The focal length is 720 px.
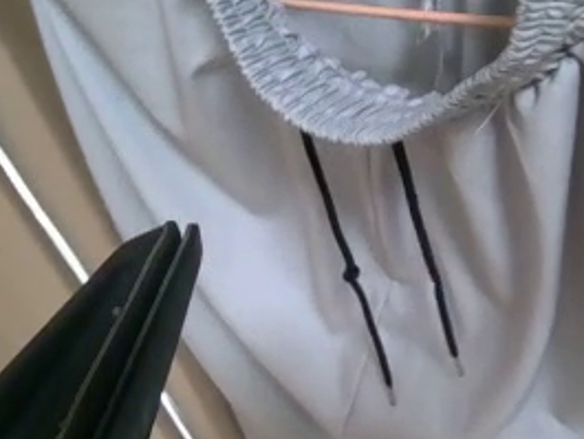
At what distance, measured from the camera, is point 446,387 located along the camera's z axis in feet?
1.409

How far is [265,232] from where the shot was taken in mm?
474

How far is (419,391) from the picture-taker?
0.446m

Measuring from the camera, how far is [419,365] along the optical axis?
433mm

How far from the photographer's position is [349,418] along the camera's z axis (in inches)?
20.35

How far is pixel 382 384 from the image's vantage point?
47.0 centimetres
